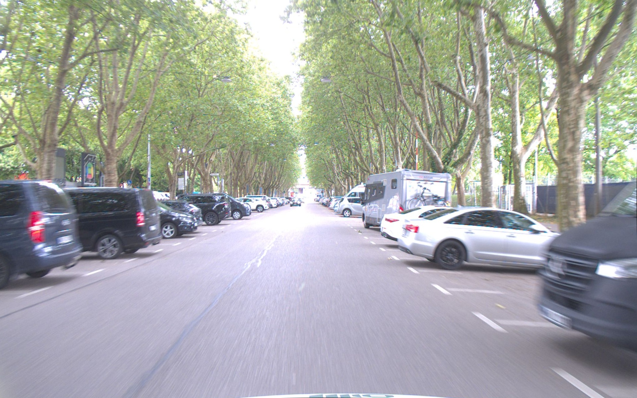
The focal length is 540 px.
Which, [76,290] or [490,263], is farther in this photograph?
[490,263]

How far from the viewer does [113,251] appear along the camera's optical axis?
1455 centimetres

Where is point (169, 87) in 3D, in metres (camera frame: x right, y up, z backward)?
(-11.95, 7.96, -41.35)

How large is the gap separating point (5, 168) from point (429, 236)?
6381 centimetres

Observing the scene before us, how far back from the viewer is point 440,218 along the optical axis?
41.1 ft

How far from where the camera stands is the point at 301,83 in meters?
56.2

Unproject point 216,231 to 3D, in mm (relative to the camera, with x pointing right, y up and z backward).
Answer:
(-5383, -1703, -26995)

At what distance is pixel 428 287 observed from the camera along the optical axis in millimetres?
9472

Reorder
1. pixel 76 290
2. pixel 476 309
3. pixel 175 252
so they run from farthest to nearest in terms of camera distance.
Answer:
pixel 175 252
pixel 76 290
pixel 476 309

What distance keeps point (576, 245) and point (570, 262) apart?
183mm

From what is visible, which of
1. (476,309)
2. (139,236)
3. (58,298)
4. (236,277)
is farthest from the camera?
(139,236)

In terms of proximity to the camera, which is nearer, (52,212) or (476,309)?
(476,309)

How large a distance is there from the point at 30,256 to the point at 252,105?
122 feet

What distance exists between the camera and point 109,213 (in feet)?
47.8

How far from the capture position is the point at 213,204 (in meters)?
32.2

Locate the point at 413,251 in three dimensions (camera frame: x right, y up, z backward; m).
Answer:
(2.09, -1.25, -12.51)

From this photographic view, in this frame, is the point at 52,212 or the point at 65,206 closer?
the point at 52,212

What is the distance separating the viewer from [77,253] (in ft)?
34.7

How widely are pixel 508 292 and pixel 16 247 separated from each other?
875 cm

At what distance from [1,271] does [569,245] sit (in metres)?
9.21

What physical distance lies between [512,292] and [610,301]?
4977mm

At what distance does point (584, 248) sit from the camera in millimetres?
5151

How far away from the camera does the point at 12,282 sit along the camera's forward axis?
962 cm
